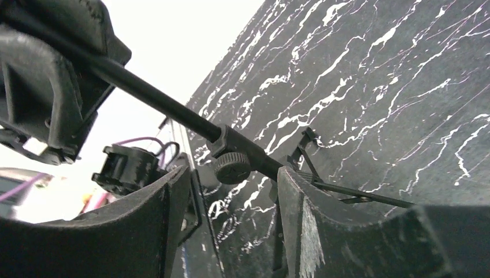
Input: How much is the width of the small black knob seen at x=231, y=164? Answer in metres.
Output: ~0.020 metres
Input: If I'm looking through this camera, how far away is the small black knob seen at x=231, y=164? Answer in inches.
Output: ~5.5 inches
